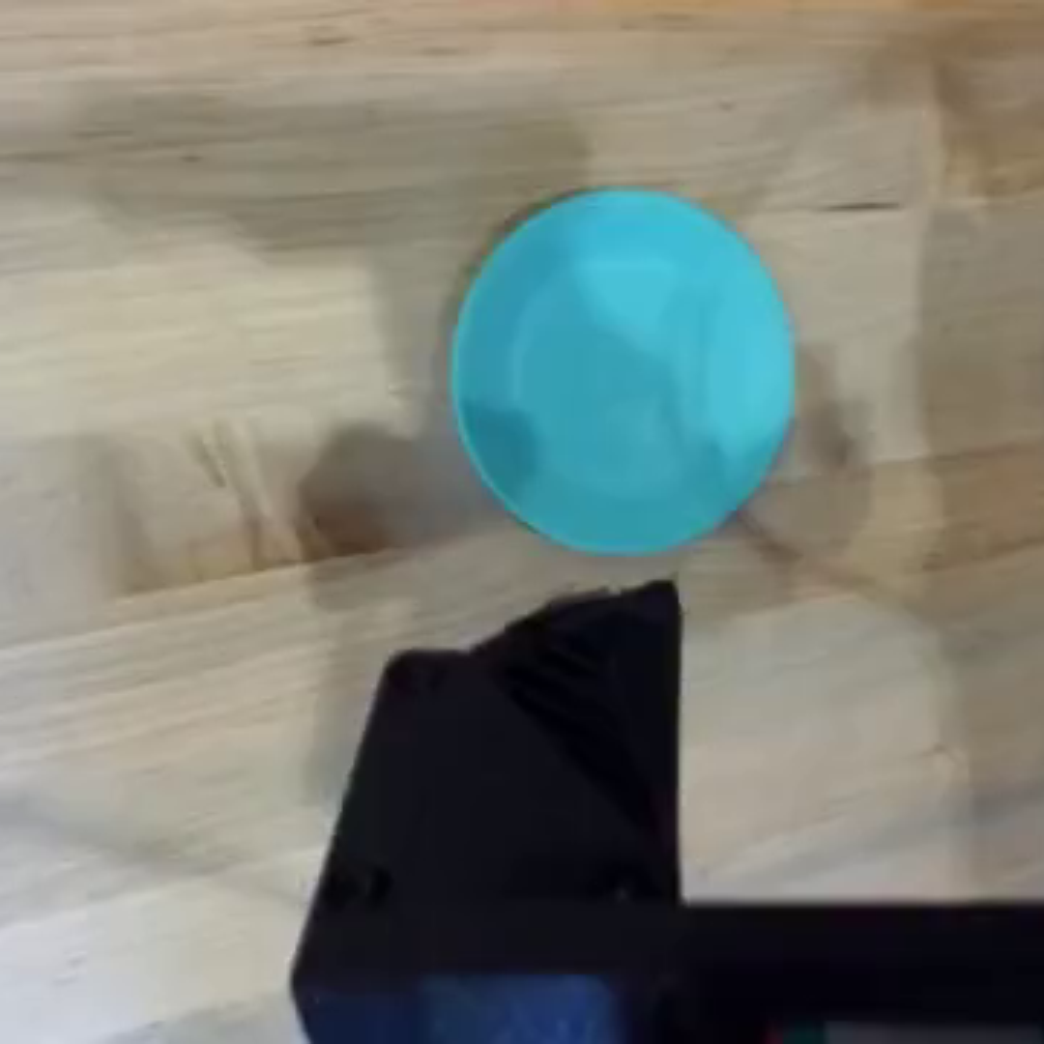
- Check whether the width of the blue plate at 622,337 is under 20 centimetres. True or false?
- true
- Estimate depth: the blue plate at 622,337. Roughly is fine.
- Depth: 34 centimetres.
